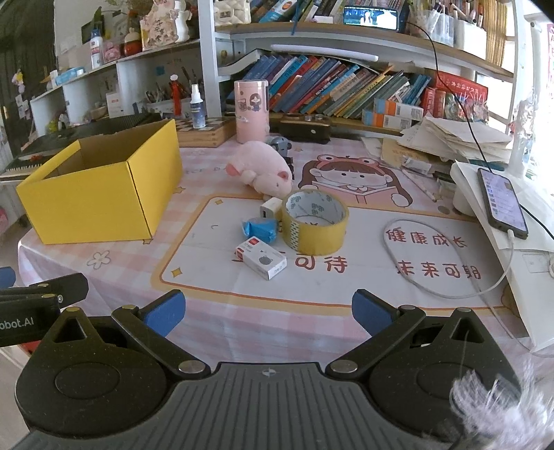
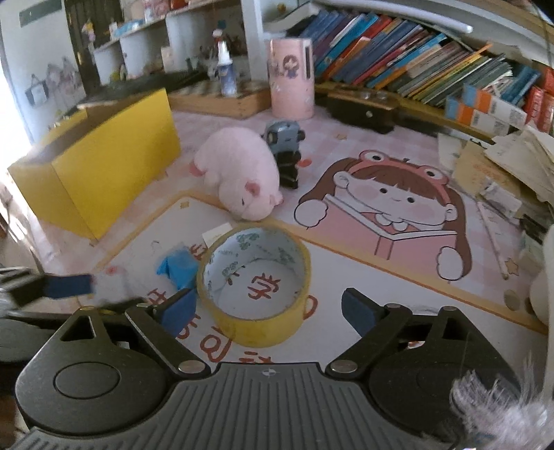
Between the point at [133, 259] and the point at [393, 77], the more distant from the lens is the point at [393, 77].
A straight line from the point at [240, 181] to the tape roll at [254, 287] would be 10 centimetres long.
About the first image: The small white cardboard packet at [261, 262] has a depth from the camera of 28 centimetres.
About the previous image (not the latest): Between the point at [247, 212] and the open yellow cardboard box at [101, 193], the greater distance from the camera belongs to the point at [247, 212].
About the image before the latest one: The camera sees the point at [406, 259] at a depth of 29 centimetres.
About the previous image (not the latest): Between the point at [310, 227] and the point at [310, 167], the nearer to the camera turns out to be the point at [310, 227].
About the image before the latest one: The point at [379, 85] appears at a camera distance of 62 centimetres.
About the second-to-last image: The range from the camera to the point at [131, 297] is 27 centimetres.
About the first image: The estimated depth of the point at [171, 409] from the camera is 4 centimetres.
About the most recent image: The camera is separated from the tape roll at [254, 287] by 22 centimetres.
